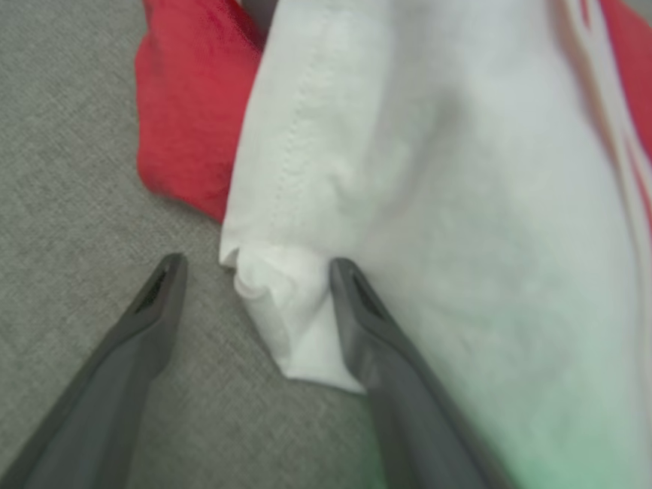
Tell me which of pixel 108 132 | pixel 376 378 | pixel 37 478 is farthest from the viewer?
pixel 108 132

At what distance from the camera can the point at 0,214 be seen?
0.08 meters

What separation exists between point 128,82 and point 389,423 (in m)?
0.12

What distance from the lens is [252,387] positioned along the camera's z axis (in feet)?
0.27

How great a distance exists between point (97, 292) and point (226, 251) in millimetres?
33

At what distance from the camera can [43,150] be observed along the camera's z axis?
3.57 inches

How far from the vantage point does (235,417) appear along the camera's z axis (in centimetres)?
8.0

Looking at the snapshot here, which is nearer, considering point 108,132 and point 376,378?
point 376,378

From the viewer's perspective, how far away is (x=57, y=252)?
3.24 inches

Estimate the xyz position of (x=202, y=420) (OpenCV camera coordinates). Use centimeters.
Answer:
(-2.7, 3.9, 7.8)

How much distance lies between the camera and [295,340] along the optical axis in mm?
87

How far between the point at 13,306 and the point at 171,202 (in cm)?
4.6

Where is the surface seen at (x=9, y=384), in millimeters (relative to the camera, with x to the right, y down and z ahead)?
(-74, 33, 73)

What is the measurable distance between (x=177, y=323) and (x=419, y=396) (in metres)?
0.05

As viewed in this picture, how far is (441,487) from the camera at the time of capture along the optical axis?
5.8 centimetres

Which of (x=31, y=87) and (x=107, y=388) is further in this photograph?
(x=31, y=87)

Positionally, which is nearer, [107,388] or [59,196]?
[107,388]

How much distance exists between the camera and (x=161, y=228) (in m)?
0.09

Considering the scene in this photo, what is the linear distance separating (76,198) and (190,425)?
65 mm

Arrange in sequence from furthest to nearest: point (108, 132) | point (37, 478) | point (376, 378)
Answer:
point (108, 132) → point (376, 378) → point (37, 478)

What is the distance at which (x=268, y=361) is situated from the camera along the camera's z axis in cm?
8.6

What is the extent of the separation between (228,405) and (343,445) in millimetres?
27

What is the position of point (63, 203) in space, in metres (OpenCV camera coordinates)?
(-0.069, -0.011, 0.087)
